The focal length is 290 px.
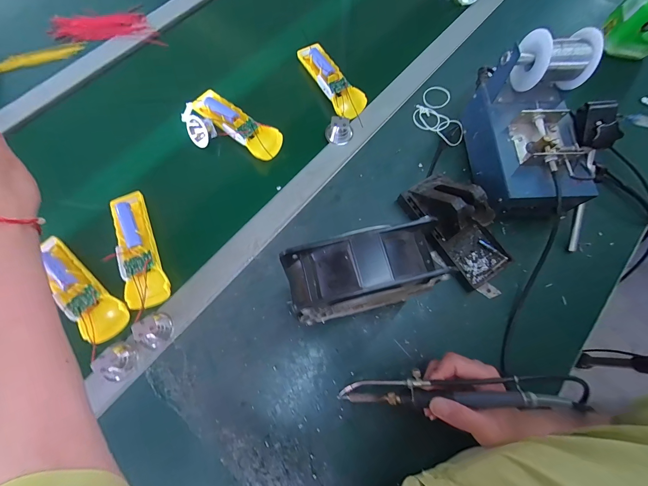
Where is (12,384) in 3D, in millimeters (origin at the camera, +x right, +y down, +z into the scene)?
(-188, 86, 174)

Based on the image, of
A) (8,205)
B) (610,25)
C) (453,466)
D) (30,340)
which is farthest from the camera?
(610,25)

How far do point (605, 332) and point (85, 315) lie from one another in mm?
1667

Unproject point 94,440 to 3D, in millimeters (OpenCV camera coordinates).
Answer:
(-155, 134, 195)

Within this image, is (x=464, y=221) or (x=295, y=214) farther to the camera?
(x=295, y=214)

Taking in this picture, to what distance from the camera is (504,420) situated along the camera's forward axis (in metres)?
0.273

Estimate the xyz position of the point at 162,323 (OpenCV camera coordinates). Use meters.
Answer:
(-0.201, 0.100, 0.359)

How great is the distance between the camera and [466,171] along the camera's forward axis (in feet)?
1.422

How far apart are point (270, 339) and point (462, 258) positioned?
0.274 m

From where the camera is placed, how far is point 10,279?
21.1 centimetres

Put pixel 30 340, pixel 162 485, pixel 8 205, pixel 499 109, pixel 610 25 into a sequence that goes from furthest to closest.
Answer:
pixel 610 25 → pixel 499 109 → pixel 162 485 → pixel 8 205 → pixel 30 340

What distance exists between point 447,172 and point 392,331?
0.248m

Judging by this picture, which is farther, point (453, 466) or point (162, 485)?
point (162, 485)

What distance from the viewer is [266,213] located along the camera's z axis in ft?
1.343

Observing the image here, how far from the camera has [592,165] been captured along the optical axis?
14.27 inches

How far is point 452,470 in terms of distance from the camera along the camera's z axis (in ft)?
0.864

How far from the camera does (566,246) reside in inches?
15.73

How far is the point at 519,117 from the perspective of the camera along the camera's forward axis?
0.366 meters

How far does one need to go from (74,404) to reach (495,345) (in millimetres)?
423

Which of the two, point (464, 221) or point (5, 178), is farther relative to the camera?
point (464, 221)

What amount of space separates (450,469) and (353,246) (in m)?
0.228

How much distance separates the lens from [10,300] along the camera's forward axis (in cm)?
20.3

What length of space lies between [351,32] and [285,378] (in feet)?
3.734
